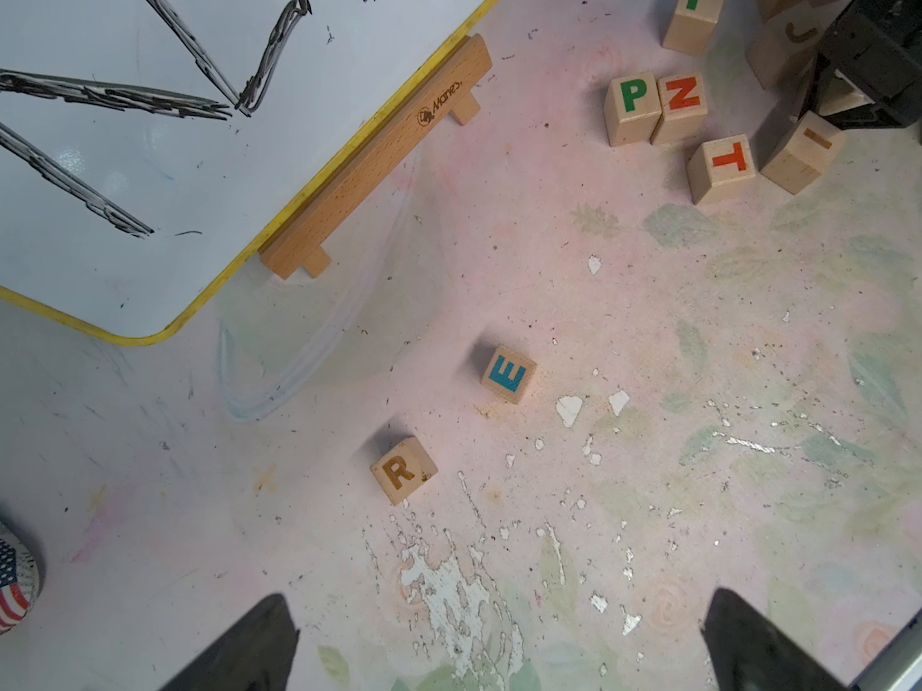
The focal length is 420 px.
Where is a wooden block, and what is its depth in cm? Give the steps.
Pixel: (405, 468)
Opposite edges: (389, 451), (417, 488)
Size in pixels = √((417 − 389)² + (488 − 451)²) = 46 px
Actual size ≈ 2.9 cm
Distance from the camera = focal length × actual size ÷ size in pixels = 420 × 2.9 ÷ 46 = 26.5 cm
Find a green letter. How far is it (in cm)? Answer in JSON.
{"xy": [634, 89], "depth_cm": 28.0}
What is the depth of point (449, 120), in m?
0.319
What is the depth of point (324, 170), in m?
0.268
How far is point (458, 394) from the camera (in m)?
0.307
